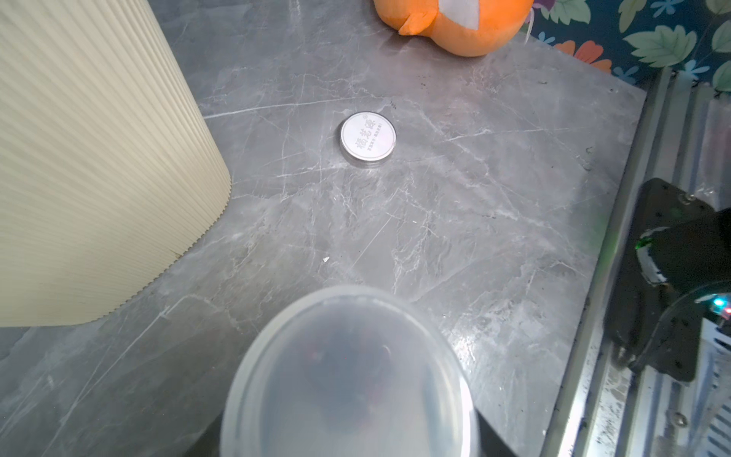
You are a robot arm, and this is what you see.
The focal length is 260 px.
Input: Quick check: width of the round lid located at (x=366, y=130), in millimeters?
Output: About 64 millimeters.
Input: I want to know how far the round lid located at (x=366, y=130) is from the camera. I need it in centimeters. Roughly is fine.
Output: That's 30 centimeters.
